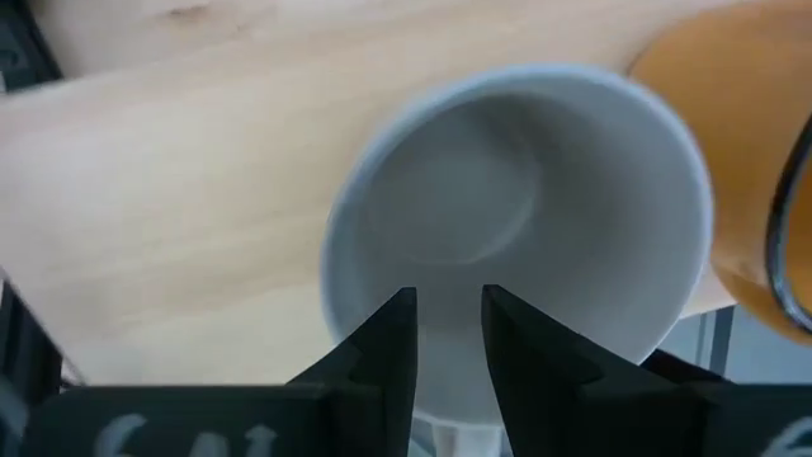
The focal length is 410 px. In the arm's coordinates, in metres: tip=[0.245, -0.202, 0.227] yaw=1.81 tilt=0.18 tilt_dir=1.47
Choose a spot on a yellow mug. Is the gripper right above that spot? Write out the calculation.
Yellow mug: at (726, 67)
Spot straight below the gripper: (400, 198)
Error right in the image ≈ 0.098 m
Error up in the image ≈ 0.057 m
Image right, in the arm's axes = (cos(yaw), sin(yaw)) = (cos(1.81), sin(1.81)) = (-0.237, 0.972)
Image up, in the arm's axes = (-sin(yaw), cos(yaw)) = (-0.972, -0.237)
Move = error right × image right + error up × image up = 0.098 × (-0.237, 0.972) + 0.057 × (-0.972, -0.237) = (-0.079, 0.082) m
Target = tip + move = (0.245, -0.202) + (-0.079, 0.082) = (0.166, -0.120) m
Length of the move = √((-0.079)² + 0.082²) = 0.114 m
Lined up (within 0.02 m)? 0.114 ≥ 0.02, so no
